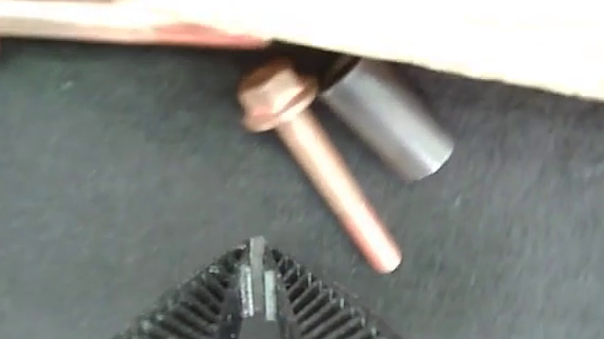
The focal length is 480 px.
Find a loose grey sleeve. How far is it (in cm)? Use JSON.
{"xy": [386, 134], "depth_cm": 11.8}
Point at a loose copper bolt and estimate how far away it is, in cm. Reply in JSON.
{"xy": [318, 181], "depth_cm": 12.7}
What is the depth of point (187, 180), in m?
0.133
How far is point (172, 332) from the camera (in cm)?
9.4
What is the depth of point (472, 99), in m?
0.115
